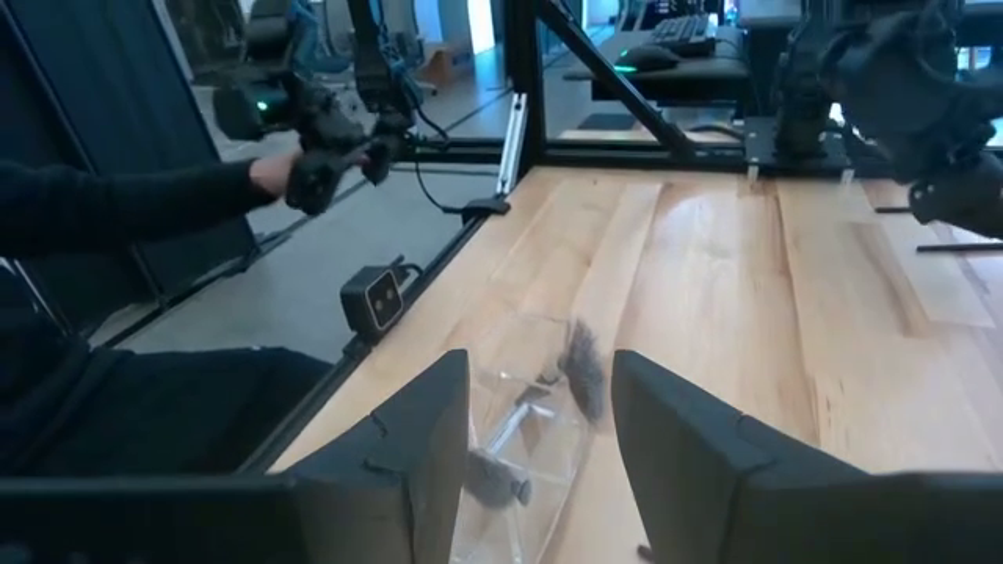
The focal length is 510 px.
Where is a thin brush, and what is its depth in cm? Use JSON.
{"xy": [496, 484], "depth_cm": 19.0}
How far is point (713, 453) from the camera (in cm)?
6.7
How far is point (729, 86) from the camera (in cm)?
94.0
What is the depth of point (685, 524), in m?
0.075
